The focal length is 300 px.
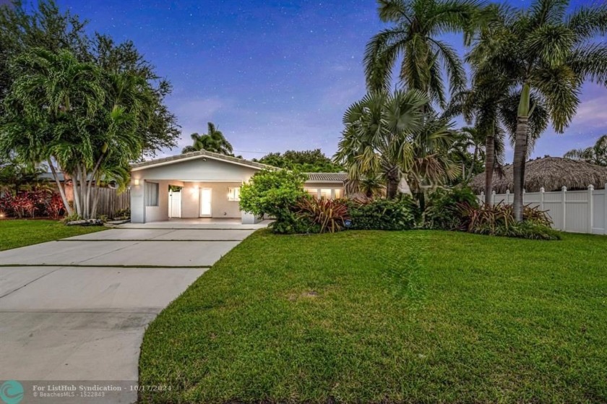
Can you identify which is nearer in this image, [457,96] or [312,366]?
[312,366]

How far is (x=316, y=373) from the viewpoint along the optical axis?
229 cm

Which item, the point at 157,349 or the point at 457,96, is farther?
the point at 457,96

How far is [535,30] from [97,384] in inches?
482

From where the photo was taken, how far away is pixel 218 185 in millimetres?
18000

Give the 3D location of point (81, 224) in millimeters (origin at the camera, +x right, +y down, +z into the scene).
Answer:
(-9048, 912, 12219)

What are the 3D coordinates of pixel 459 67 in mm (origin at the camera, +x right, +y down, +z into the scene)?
(6625, -5718, 12766)

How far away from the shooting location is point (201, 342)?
2.74 meters

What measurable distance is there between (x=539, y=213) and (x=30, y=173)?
2292 cm

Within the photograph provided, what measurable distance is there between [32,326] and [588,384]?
16.4 feet

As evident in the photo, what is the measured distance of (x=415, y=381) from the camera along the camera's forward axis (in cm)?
220

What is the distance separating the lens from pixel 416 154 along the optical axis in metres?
10.4

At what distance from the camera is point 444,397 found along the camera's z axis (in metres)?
2.05

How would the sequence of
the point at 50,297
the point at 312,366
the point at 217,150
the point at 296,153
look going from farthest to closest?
the point at 296,153 > the point at 217,150 > the point at 50,297 > the point at 312,366

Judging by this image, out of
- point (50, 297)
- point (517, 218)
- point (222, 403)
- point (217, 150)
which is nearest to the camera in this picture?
point (222, 403)

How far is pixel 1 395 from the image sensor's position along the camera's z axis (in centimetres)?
212

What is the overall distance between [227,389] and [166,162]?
13619 mm

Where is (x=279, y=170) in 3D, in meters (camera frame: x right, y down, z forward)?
(-0.84, -1.08, 10.45)

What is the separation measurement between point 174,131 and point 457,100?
16.0m

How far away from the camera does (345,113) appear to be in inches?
428

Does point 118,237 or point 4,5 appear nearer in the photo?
point 118,237

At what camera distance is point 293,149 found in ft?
120

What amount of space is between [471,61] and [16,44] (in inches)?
795
